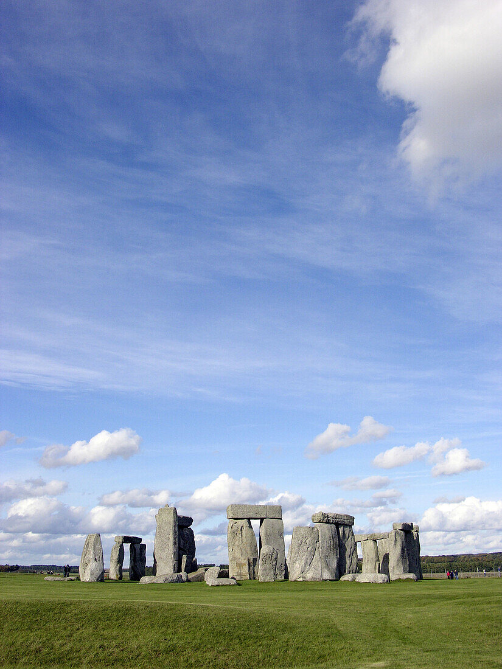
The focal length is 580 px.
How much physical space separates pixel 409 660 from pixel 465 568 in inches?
1695

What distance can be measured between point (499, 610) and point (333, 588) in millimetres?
6854

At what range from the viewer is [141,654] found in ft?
40.2

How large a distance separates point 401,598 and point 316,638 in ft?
17.0

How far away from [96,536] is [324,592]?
12.2m

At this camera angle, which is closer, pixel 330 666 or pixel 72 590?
pixel 330 666

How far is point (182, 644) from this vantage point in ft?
41.5

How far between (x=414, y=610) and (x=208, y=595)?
246 inches

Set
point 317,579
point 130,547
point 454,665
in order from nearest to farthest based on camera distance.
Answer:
point 454,665 → point 317,579 → point 130,547

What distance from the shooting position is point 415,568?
27.2m

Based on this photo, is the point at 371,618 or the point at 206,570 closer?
the point at 371,618

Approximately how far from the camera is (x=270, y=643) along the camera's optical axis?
12.9 metres

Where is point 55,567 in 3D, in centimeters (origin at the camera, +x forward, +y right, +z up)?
(6575, -2235, -2662)

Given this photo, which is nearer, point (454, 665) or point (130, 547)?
point (454, 665)

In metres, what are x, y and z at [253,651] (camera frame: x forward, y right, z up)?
(12.60, 0.05, -6.93)

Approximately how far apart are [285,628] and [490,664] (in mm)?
4536

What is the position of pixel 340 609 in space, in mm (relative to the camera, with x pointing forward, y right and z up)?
(15812, 2454, -7538)

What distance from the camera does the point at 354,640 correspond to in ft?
43.6

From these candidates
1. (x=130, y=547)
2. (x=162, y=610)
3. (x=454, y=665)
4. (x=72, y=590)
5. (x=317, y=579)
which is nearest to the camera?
(x=454, y=665)

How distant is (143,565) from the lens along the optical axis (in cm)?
3112

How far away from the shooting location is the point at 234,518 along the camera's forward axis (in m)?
27.7

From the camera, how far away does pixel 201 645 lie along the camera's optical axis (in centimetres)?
1266

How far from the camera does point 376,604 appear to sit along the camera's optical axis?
16.7 m
